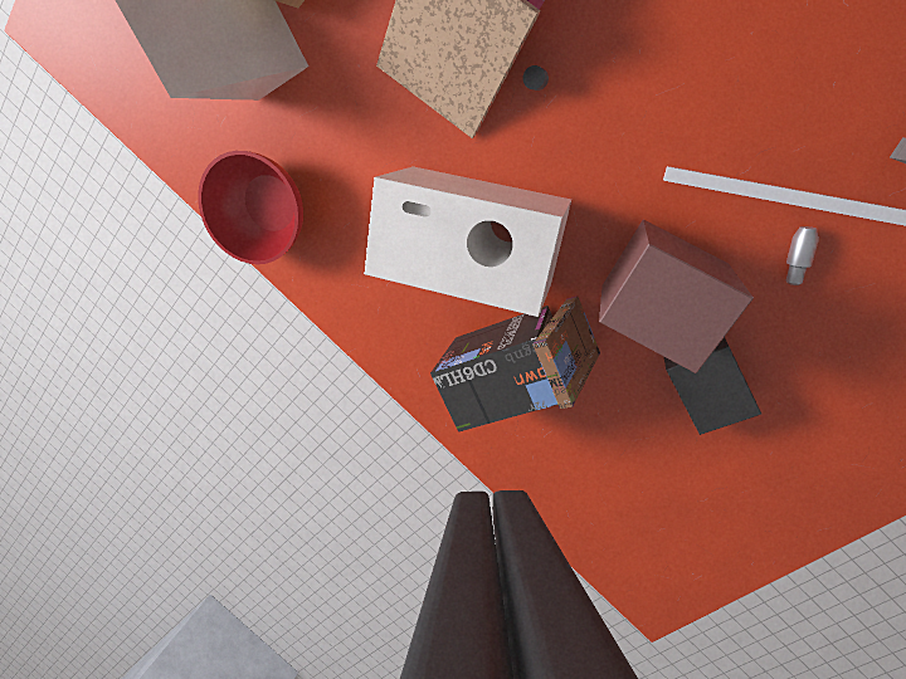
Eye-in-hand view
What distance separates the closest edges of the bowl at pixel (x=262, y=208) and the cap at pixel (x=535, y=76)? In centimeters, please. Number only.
18.7
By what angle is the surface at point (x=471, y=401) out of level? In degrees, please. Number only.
0
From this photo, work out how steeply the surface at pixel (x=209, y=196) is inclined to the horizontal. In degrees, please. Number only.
76
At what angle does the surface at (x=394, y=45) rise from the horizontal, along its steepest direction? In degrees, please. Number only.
28
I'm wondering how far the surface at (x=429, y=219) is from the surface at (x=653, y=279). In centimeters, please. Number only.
14.5
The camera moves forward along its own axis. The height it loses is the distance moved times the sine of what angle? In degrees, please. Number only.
64
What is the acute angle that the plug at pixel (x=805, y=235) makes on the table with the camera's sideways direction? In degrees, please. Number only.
88
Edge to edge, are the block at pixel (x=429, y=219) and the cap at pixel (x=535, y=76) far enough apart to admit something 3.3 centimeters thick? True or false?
true
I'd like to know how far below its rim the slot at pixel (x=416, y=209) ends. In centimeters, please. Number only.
0.8
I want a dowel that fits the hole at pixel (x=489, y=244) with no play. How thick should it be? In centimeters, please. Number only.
3.0
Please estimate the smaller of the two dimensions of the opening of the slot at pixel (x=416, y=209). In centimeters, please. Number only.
0.8
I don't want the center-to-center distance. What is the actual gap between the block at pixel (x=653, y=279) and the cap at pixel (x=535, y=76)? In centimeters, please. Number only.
11.6
